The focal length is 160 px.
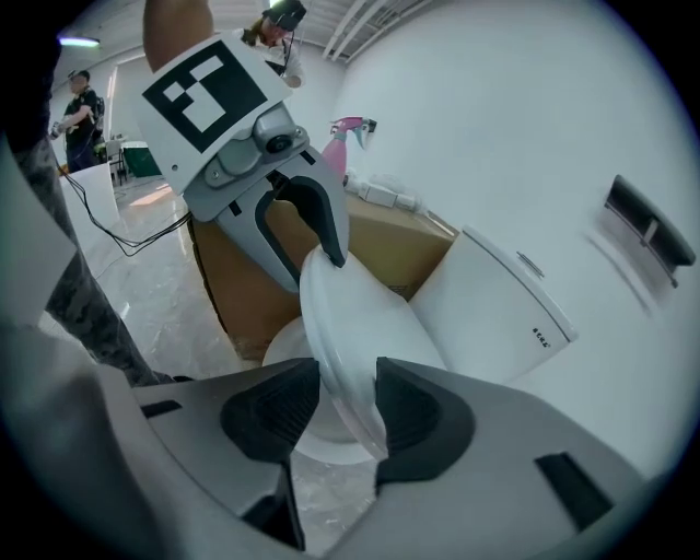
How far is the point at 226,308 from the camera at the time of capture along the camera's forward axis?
0.38 m

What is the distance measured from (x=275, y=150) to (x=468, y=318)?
47.2 centimetres

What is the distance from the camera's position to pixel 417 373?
2.70 inches

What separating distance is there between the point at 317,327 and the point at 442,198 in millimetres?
841

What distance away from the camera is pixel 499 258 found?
287mm

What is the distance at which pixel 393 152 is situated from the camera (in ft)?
3.23

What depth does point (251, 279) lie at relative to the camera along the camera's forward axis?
1.110ft

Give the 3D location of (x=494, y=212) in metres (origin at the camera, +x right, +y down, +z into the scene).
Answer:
(0.545, -0.238, 0.466)

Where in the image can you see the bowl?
(288,343)

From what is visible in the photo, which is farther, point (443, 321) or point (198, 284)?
point (198, 284)

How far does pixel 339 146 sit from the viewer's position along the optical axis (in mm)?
343

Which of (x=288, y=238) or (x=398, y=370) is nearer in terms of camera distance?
(x=398, y=370)

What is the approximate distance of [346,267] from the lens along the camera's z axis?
0.16 m

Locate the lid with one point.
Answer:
(351, 327)

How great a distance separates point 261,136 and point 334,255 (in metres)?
0.11

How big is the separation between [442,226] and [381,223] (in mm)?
391

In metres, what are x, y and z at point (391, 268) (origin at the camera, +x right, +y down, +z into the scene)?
(0.123, -0.024, 0.454)

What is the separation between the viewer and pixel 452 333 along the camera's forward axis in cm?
38.2

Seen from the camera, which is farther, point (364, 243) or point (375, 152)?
point (375, 152)
